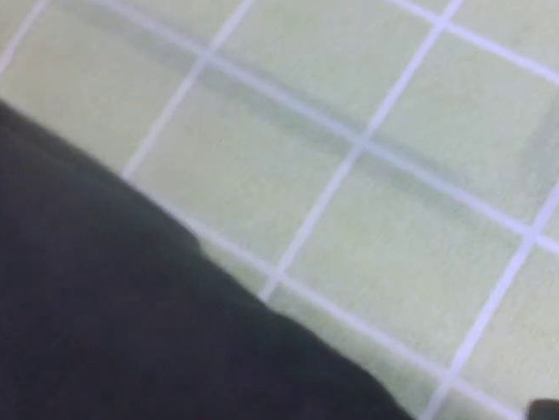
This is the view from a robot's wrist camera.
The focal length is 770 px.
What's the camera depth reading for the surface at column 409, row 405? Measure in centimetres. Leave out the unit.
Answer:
16.9
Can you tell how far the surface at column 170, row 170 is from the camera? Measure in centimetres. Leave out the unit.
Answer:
19.4
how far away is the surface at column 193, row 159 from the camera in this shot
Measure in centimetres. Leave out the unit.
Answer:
19.4
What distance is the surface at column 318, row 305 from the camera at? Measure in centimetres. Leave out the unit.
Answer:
17.9
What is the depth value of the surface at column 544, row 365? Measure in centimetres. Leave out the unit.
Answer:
16.6
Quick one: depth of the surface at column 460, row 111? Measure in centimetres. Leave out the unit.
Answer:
18.7
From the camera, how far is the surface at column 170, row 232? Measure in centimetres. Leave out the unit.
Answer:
18.6
